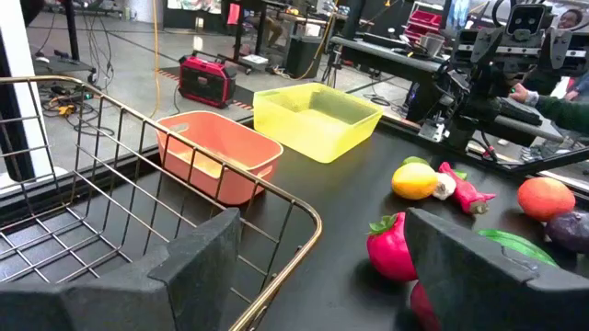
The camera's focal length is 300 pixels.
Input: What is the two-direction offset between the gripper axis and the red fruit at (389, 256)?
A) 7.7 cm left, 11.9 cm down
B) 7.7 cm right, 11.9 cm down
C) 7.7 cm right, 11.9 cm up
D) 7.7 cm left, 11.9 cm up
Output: B) 7.7 cm right, 11.9 cm down
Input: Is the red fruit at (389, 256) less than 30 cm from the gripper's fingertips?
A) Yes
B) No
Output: A) Yes
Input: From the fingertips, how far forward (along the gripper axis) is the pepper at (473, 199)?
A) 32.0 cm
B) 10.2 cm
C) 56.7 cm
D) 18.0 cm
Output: A) 32.0 cm
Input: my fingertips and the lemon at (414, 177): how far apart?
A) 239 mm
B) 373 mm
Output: B) 373 mm
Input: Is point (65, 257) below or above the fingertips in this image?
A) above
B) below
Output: B) below
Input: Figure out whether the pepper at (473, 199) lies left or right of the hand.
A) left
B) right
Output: B) right
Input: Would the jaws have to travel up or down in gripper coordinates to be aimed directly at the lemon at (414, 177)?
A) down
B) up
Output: A) down
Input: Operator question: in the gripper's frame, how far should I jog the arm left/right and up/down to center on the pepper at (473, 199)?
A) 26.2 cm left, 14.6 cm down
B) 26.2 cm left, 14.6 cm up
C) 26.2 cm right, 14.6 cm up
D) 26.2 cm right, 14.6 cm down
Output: D) 26.2 cm right, 14.6 cm down
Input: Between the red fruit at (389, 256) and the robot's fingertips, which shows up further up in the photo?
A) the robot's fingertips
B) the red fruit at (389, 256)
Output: A) the robot's fingertips
